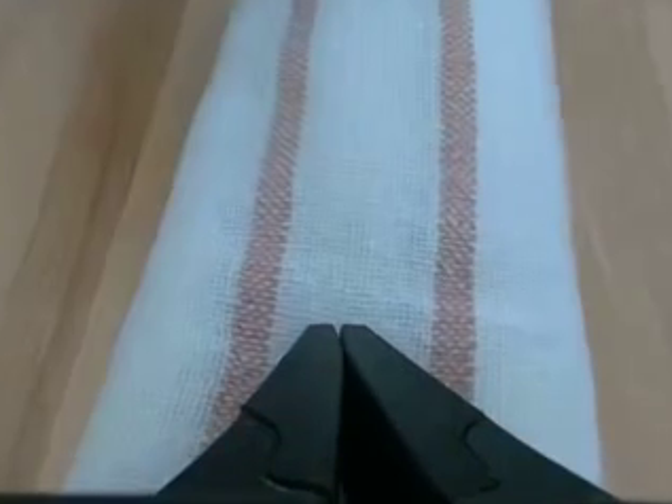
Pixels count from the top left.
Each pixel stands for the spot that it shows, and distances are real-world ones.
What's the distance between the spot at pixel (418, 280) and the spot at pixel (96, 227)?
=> 8.9 centimeters
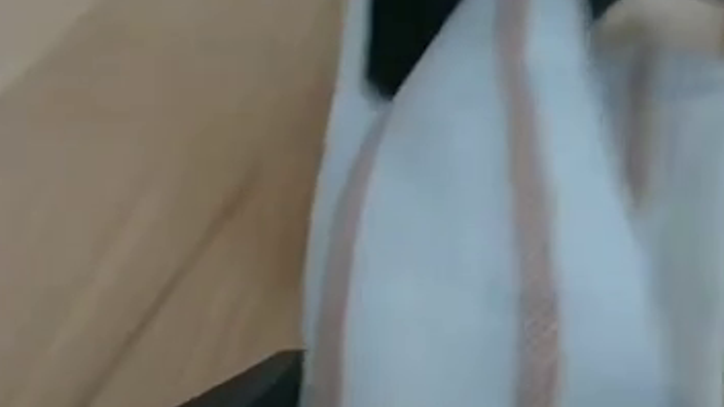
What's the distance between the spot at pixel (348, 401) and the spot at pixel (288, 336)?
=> 5.9 centimeters
